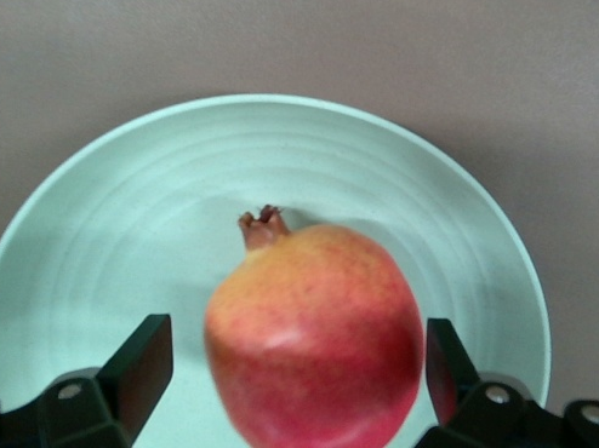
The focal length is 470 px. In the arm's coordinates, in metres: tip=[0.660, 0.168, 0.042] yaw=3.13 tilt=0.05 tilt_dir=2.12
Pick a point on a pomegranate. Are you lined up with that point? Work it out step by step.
Pomegranate: pixel (313, 326)
Spot straight below the gripper: (303, 329)
Error right in the picture ≈ 0.004 m
Error up in the picture ≈ 0.014 m
Picture right, in the arm's axes = (cos(yaw), sin(yaw)) = (cos(3.13), sin(3.13)) = (-1.000, 0.012)
Picture up, in the arm's axes = (-sin(yaw), cos(yaw)) = (-0.012, -1.000)
Move = error right · picture right + error up · picture up = 0.004 · (-1.000, 0.012) + 0.014 · (-0.012, -1.000) = (-0.004, -0.014) m
Target = tip + move = (0.660, 0.168) + (-0.004, -0.014) = (0.656, 0.154) m
Distance to move = √((-0.004)² + (-0.014)²) = 0.015 m
Lined up (within 0.02 m)? 0.015 < 0.02, so yes
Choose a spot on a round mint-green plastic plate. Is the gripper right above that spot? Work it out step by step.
Round mint-green plastic plate: pixel (127, 235)
Spot straight below the gripper: (303, 329)
Error right in the picture ≈ -0.072 m
Error up in the picture ≈ 0.025 m
Picture right, in the arm's axes = (cos(yaw), sin(yaw)) = (cos(3.13), sin(3.13)) = (-1.000, 0.012)
Picture up, in the arm's axes = (-sin(yaw), cos(yaw)) = (-0.012, -1.000)
Move = error right · picture right + error up · picture up = -0.072 · (-1.000, 0.012) + 0.025 · (-0.012, -1.000) = (0.072, -0.026) m
Target = tip + move = (0.660, 0.168) + (0.072, -0.026) = (0.732, 0.142) m
Distance to move = √(0.072² + (-0.026)²) = 0.077 m
Lined up (within 0.02 m)? 0.077 ≥ 0.02, so no
